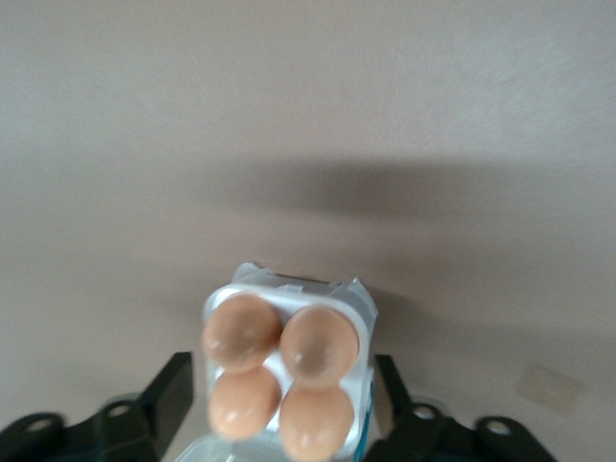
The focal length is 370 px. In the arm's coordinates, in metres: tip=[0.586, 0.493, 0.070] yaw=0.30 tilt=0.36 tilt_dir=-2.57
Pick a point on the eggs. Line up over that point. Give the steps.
Eggs: pixel (318, 345)
Where the gripper would land: (302, 345)
Gap right in the image ≈ 0.007 m
Gap up in the image ≈ 0.000 m
Image right, in the arm's axes = (cos(yaw), sin(yaw)) = (cos(0.30), sin(0.30)) = (0.955, 0.296)
Image up, in the arm's axes = (-sin(yaw), cos(yaw)) = (-0.296, 0.955)
Move = gap right · image right + gap up · image up = 0.007 · (0.955, 0.296) + 0.000 · (-0.296, 0.955) = (0.007, 0.002) m
Goal = tip + move = (0.586, 0.493) + (0.007, 0.002) = (0.593, 0.495) m
Distance to move = √(0.007² + 0.002²) = 0.007 m
Lined up before the move (within 0.02 m)? 0.007 < 0.02, so yes
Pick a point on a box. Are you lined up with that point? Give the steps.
Box: pixel (364, 310)
Where the gripper would land: (302, 345)
Gap right in the image ≈ 0.022 m
Gap up in the image ≈ 0.005 m
Image right, in the arm's axes = (cos(yaw), sin(yaw)) = (cos(0.30), sin(0.30)) = (0.955, 0.296)
Image up, in the arm's axes = (-sin(yaw), cos(yaw)) = (-0.296, 0.955)
Move = gap right · image right + gap up · image up = 0.022 · (0.955, 0.296) + 0.005 · (-0.296, 0.955) = (0.020, 0.011) m
Goal = tip + move = (0.586, 0.493) + (0.020, 0.011) = (0.606, 0.504) m
Distance to move = √(0.020² + 0.011²) = 0.023 m
Lined up (within 0.02 m)? 0.023 ≥ 0.02, so no
